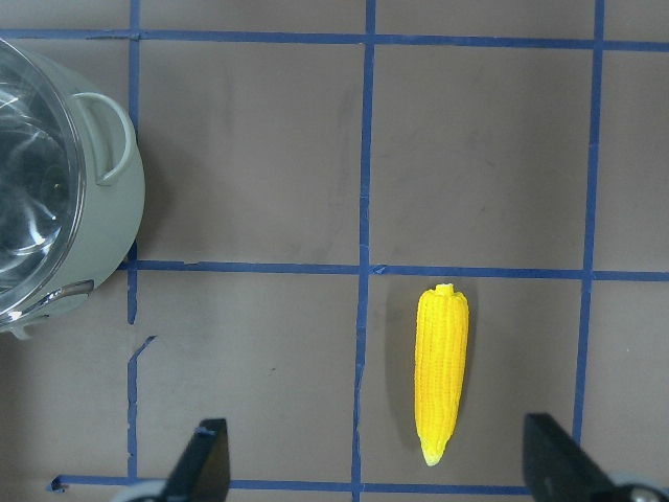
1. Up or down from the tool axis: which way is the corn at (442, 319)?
down
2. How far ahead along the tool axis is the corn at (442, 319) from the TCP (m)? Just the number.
0.31
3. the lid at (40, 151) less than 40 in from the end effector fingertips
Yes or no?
Yes
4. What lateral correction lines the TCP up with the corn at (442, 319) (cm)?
9 to the right
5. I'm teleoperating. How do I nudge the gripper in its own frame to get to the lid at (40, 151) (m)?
0.29 to the left, 0.12 up and 0.30 forward
